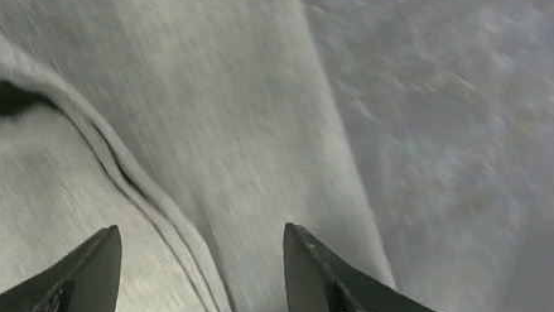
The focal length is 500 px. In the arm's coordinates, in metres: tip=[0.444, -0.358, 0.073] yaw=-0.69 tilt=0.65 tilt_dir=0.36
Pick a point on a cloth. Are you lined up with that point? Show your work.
Cloth: pixel (141, 6)
Spot straight below the gripper: (156, 184)
Gap right in the image ≈ -0.003 m
Gap up in the image ≈ 0.066 m
Image right, in the arm's axes = (cos(yaw), sin(yaw)) = (cos(-0.69), sin(-0.69)) = (0.771, -0.637)
Image up, in the arm's axes = (-sin(yaw), cos(yaw)) = (0.637, 0.771)
Move = gap right · image right + gap up · image up = -0.003 · (0.771, -0.637) + 0.066 · (0.637, 0.771) = (0.040, 0.053) m
Goal = tip + move = (0.444, -0.358) + (0.040, 0.053) = (0.484, -0.305) m
Distance to move = √(0.040² + 0.053²) = 0.066 m
Lined up (within 0.02 m)? 0.066 ≥ 0.02, so no
